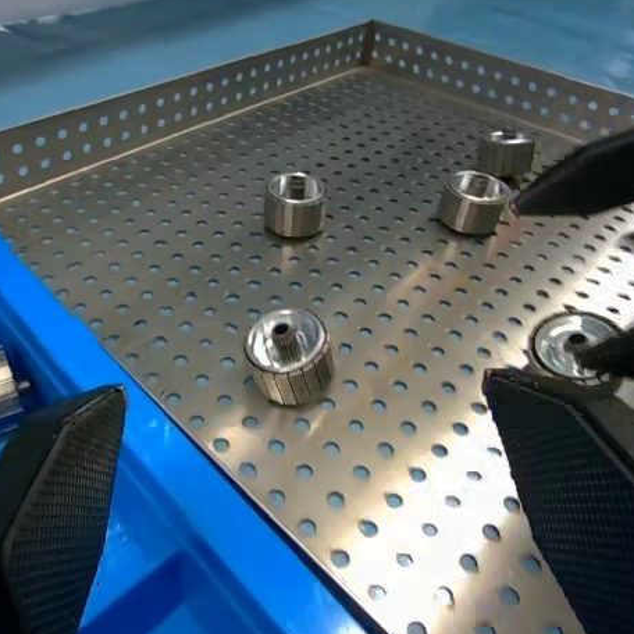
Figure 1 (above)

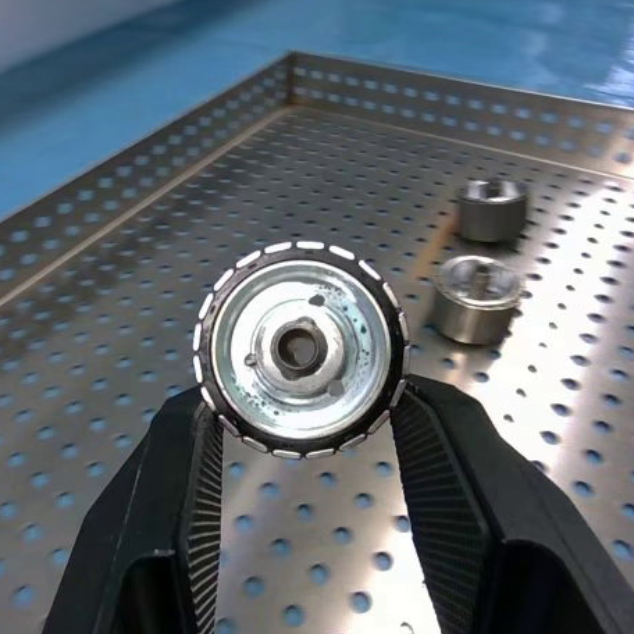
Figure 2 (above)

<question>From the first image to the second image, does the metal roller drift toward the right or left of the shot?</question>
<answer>right</answer>
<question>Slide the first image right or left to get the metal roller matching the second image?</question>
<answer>right</answer>
